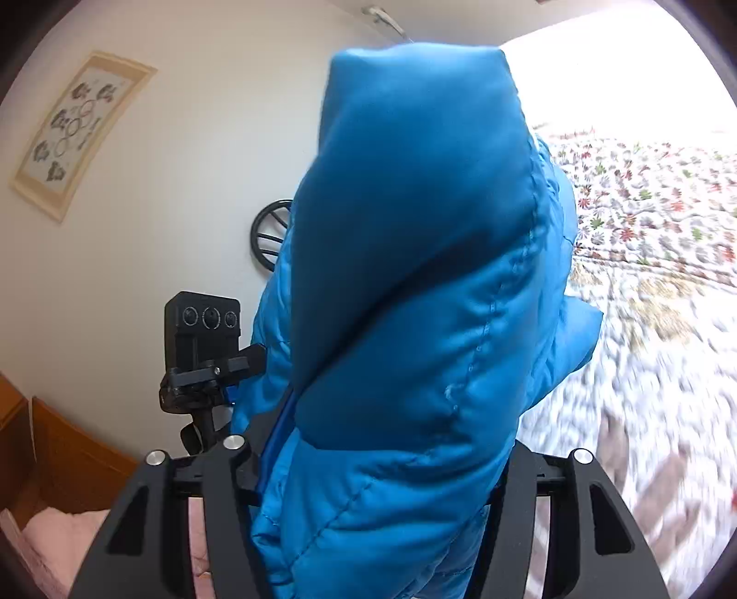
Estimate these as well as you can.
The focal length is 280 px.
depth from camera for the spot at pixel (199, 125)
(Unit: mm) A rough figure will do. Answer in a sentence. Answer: The depth is 812 mm.
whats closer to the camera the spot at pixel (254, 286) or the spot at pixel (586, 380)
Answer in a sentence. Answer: Pretty sure it's the spot at pixel (586, 380).
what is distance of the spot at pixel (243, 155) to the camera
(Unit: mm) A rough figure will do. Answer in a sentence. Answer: I'd say 959 mm.
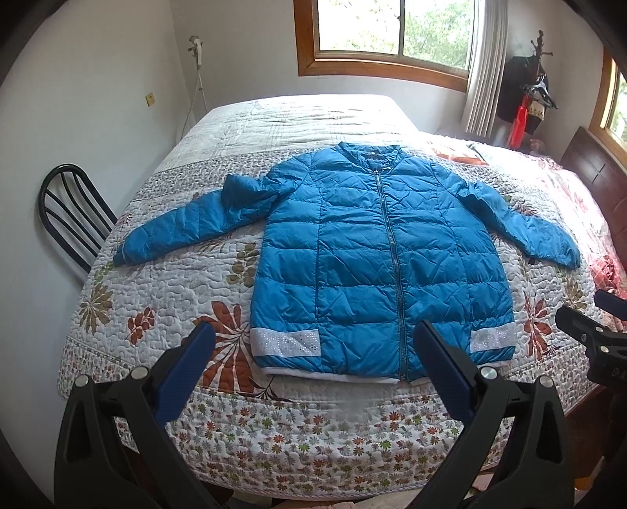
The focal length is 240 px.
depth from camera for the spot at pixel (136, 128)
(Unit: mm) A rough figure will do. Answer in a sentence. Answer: The depth is 1049 mm.
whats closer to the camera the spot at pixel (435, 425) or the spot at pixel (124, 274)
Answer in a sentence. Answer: Pretty sure it's the spot at pixel (435, 425).
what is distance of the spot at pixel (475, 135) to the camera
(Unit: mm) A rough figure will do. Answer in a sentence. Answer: I'd say 1629 mm.
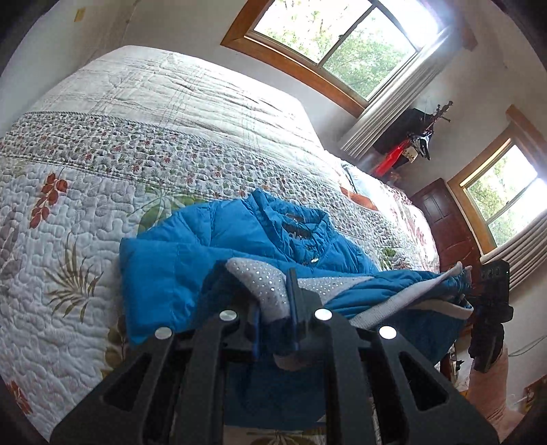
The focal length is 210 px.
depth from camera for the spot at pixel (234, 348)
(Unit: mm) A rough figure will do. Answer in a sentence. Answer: The depth is 65 mm.
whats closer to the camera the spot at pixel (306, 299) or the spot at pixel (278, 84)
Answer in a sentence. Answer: Pretty sure it's the spot at pixel (306, 299).
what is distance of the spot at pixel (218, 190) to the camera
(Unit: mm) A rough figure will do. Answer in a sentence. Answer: I'd say 363 mm.
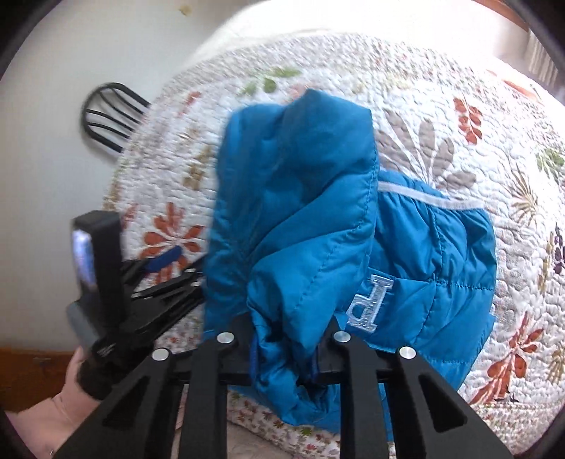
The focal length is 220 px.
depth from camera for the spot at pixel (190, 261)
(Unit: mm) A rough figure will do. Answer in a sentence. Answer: The depth is 304 mm.
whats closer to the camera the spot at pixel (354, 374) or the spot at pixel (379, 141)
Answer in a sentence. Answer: Pretty sure it's the spot at pixel (354, 374).
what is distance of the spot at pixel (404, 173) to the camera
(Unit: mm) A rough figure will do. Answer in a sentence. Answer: I'd say 217 mm.
